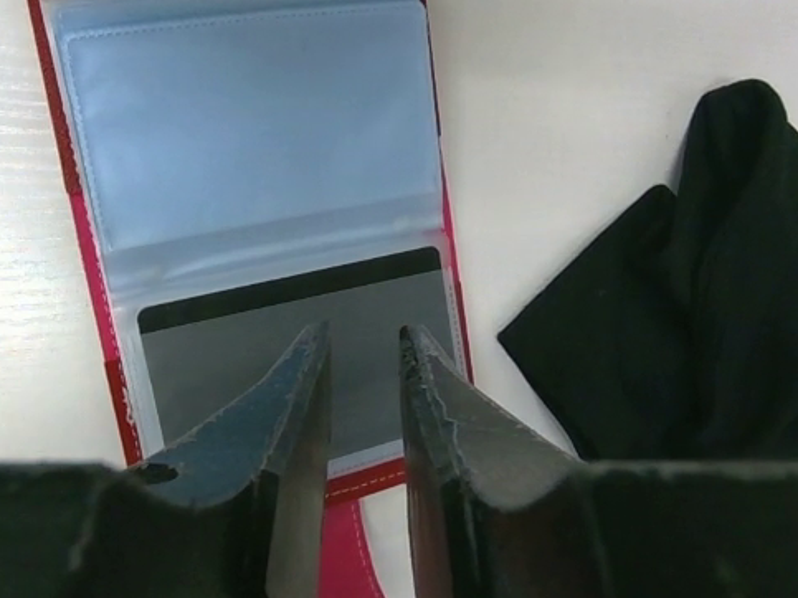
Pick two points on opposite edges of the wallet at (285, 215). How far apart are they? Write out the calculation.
Actual span ≈ 10.0 cm
Edges: (77, 241), (445, 196)
Apparent span = √((445 − 77)² + (241 − 196)²) = 371 px
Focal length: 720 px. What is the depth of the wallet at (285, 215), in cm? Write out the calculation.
Depth = focal length × actual span / apparent span = 720 × 10.0 / 371 = 19.4 cm
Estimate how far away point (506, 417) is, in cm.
9.5
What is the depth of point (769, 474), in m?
0.034
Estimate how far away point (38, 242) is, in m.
0.180
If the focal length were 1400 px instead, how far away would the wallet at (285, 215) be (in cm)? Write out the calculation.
Depth = focal length × actual span / apparent span = 1400 × 10.0 / 371 = 37.7 cm
